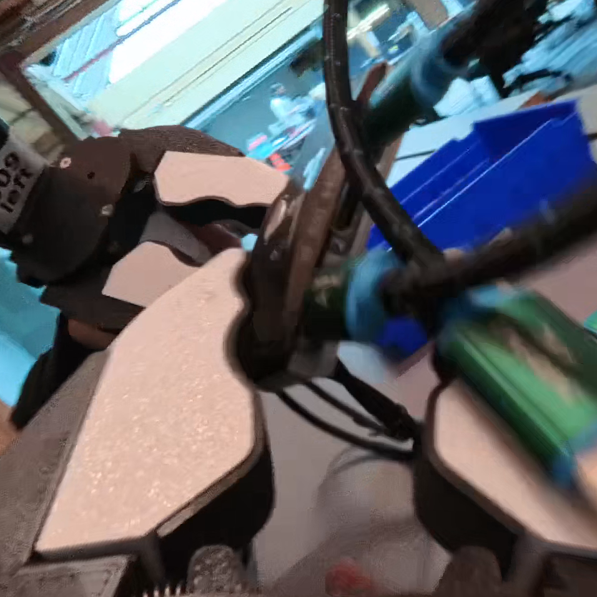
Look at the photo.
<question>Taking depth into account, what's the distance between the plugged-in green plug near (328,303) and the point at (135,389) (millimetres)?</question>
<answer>46 millimetres.</answer>
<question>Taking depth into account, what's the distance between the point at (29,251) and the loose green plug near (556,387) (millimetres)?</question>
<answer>230 millimetres.</answer>
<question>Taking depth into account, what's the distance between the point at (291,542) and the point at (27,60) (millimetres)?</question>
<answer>5575 millimetres.</answer>
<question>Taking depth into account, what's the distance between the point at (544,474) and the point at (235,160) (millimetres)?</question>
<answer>177 millimetres.</answer>
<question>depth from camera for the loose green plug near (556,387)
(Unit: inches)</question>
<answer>2.7 inches.</answer>
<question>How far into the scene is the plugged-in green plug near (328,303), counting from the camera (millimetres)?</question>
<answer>114 millimetres.</answer>
